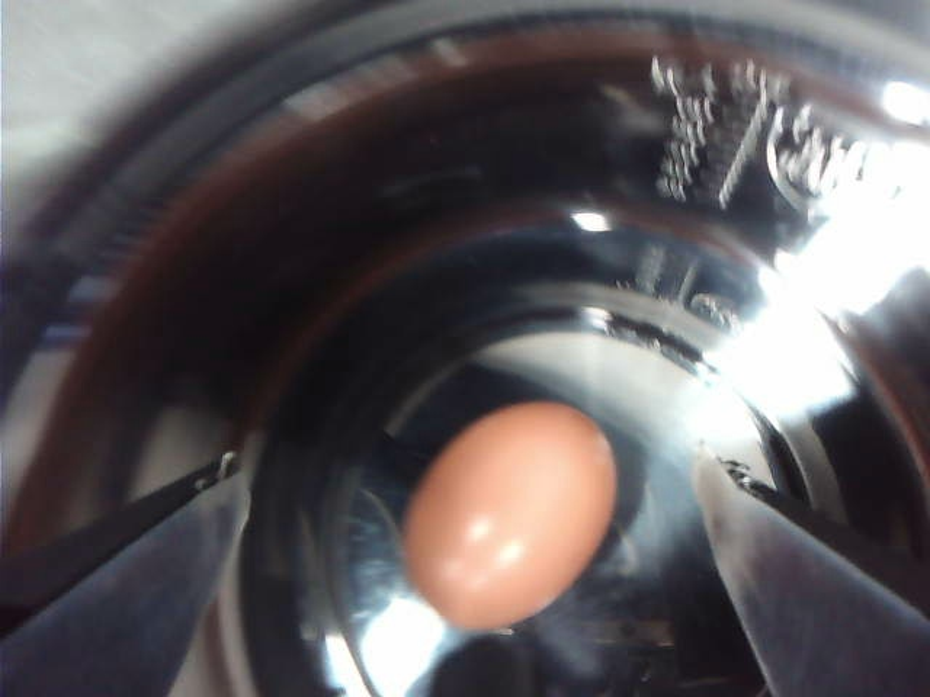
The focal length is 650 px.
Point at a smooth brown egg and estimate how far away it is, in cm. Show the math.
Position in the image: (509, 511)
Edge pixels: (424, 599), (597, 425)
Apparent size = √((597 − 424)² + (599 − 425)²) = 245 px
Real size ≈ 5.6 cm
Depth = focal length × real size / apparent size = 650 × 5.6 / 245 = 14.9 cm
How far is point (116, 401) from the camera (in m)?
0.142
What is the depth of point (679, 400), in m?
0.203
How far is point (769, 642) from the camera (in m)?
0.108
